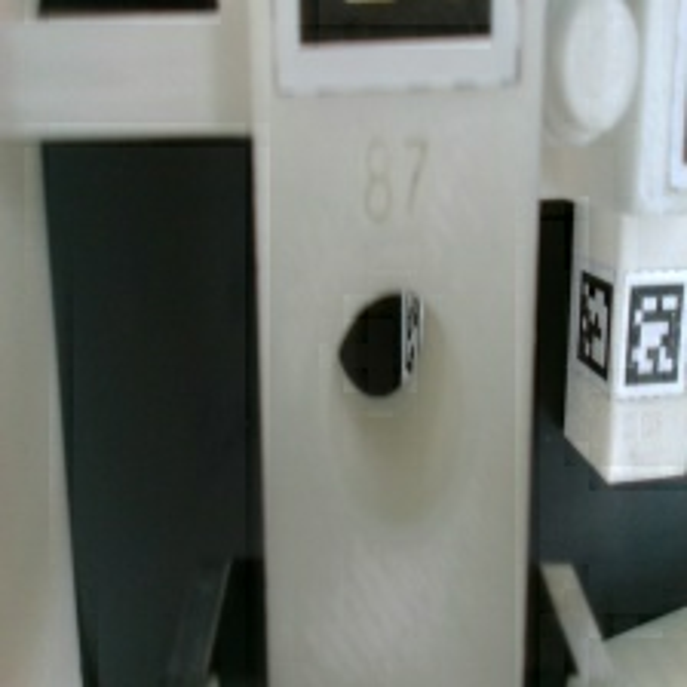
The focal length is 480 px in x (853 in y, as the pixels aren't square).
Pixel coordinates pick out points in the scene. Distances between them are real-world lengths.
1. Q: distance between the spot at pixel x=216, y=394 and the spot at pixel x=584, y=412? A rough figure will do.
6 inches
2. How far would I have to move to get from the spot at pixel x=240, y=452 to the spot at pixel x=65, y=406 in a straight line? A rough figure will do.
3 inches
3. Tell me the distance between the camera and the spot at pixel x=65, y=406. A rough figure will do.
8 inches
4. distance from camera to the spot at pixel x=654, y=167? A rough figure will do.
4 inches
